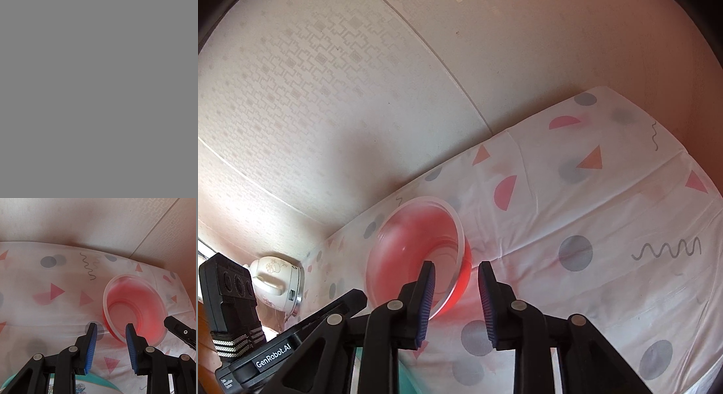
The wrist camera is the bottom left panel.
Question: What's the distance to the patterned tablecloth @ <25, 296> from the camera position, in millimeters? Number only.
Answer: 156

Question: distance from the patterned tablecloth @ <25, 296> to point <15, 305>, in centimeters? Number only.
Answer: 2.1

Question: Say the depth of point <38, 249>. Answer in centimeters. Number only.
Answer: 20.2

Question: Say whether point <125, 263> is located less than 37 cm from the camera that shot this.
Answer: yep

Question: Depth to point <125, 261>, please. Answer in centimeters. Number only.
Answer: 27.4

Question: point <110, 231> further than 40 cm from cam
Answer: nope

